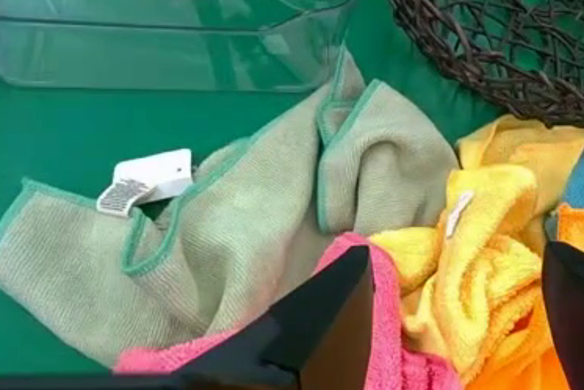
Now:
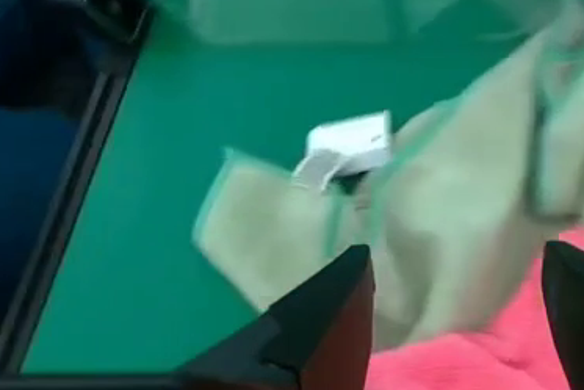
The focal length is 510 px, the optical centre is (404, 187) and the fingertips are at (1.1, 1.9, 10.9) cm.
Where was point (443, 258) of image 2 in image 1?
[235, 267]
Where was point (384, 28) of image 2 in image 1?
[187, 76]
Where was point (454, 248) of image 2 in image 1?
[245, 258]
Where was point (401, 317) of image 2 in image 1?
[197, 319]
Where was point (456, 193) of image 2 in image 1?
[249, 213]
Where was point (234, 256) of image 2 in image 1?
[25, 278]
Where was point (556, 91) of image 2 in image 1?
[332, 131]
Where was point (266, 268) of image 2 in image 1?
[62, 288]
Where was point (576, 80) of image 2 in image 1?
[346, 122]
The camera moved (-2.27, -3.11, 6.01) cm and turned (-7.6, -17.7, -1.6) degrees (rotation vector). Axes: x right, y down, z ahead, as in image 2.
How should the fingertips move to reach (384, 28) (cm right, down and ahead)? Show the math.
Match in image 1: (187, 76)
Lens distortion: small, but there's too little parallax to triangulate reliably
Depth by eye ≈ 30.0 cm
Right of the camera = (x - centre x) * depth / focal length = (384 - 404) * 30.0 / 510 = -1.2 cm
Down from the camera = (y - centre y) * depth / focal length = (28 - 187) * 30.0 / 510 = -9.4 cm
From the fingertips = (right, down, depth) - fingertips = (-1.2, -9.4, 30.0) - (1.1, 1.9, 10.9) = (-2.3, -11.3, 19.1) cm
Would the fingertips close on that exact spot? no
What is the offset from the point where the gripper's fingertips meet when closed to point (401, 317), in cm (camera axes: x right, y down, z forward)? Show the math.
Match in image 1: (197, 319)
Lens distortion: small
Corrected for the turn = (197, 319) rotated by (7.6, 17.7, 1.6) degrees = (365, 239)
Disparity in y = 239 - 317 = -78 px
Pixels from centre = 239 - 187 = 52 px
Depth = (focal length * move down - pixels from centre * move ahead) / disparity = (510 * (-3.11) - 52 * 6.01) / (-78) = (-1586.1 - 312.52) / (-78) = -1898.62 / (-78) = 24.3 cm
Right of the camera = (x - centre x) * depth / focal length = (401 - 404) * 24.3 / 510 = -0.1 cm
Down from the camera = (y - centre y) * depth / focal length = (317 - 187) * 24.3 / 510 = 6.2 cm
From the fingertips = (right, down, depth) - fingertips = (-0.1, 6.2, 24.3) - (1.1, 1.9, 10.9) = (-1.2, 4.3, 13.4) cm
Would the fingertips close on that exact spot? no
